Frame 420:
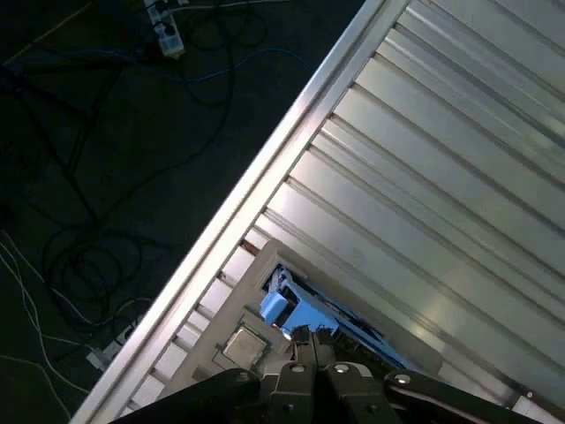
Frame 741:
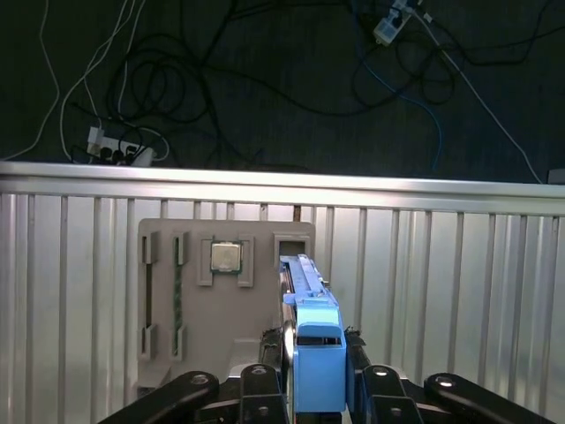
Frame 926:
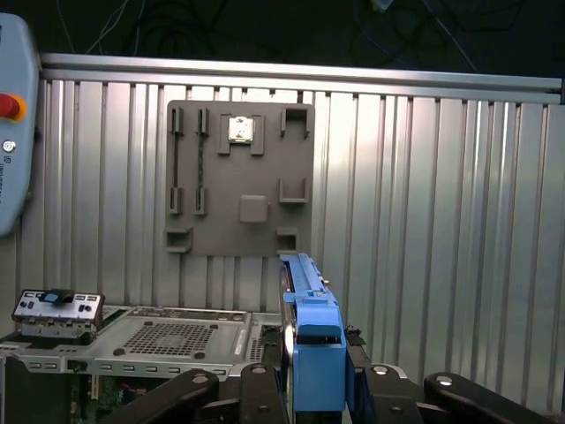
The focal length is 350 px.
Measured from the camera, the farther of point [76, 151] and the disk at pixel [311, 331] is point [76, 151].
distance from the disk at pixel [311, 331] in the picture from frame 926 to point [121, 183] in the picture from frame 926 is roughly 44.5 centimeters
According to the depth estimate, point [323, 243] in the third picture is 50.5 centimeters from the camera.
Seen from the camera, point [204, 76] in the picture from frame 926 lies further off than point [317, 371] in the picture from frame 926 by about 36.1 centimeters.
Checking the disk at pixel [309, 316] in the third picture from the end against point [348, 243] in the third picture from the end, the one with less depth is the disk at pixel [309, 316] in the third picture from the end.
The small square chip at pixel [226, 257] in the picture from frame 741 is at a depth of 39.8 centimeters.
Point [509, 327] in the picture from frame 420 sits 35.7 centimeters from the camera.
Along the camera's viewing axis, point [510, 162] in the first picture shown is 36.0 centimeters out.
